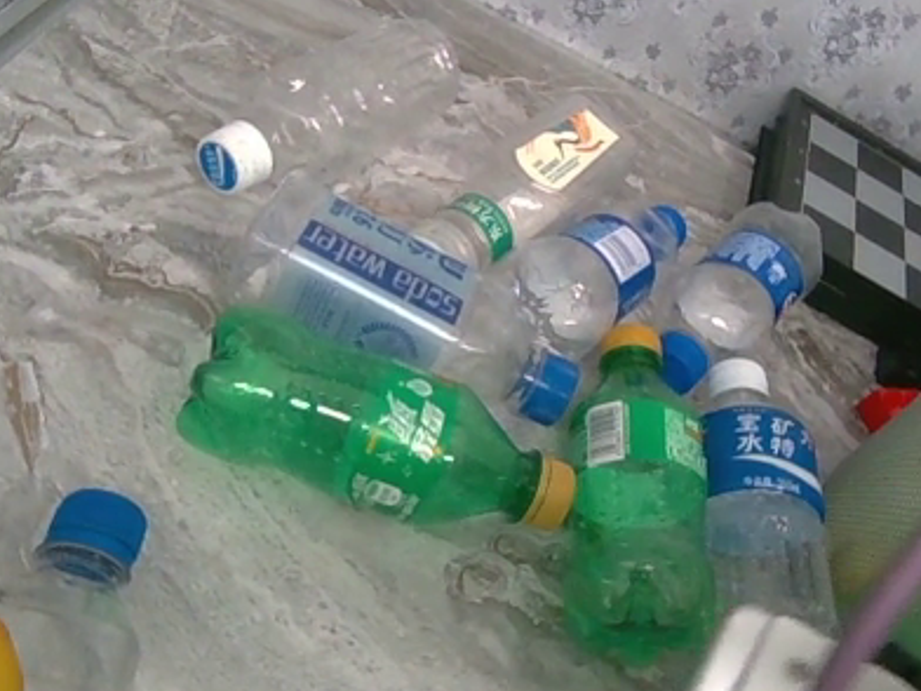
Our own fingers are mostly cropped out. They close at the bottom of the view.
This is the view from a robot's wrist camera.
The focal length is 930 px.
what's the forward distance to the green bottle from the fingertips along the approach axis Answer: 22.8 centimeters
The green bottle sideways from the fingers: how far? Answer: 3.9 centimeters left
